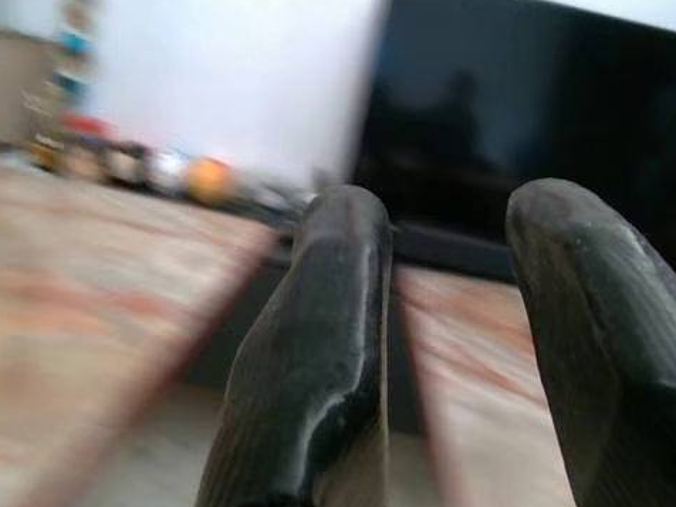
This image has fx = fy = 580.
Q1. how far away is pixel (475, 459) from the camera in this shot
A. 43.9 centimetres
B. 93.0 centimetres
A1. A

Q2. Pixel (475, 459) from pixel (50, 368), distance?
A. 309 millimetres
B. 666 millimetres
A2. A

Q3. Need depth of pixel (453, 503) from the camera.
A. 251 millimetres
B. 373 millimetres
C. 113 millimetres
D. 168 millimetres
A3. B

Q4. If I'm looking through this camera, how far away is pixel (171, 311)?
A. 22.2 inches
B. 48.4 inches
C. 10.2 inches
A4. A

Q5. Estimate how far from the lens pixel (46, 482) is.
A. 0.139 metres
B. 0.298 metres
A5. B

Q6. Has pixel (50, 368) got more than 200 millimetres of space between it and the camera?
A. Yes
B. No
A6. A

